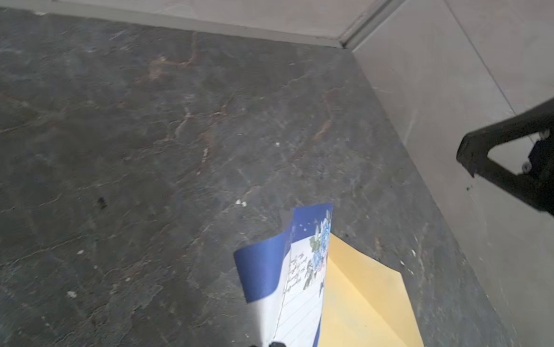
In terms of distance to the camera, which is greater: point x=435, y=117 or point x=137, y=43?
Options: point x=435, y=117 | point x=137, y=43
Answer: point x=435, y=117
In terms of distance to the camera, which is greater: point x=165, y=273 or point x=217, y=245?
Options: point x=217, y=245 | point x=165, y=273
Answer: point x=217, y=245
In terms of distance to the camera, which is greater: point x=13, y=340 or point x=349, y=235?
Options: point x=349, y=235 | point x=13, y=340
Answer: point x=349, y=235
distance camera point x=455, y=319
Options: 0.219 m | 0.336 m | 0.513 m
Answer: 0.513 m
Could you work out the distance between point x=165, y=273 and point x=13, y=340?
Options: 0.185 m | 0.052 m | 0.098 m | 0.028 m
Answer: 0.098 m
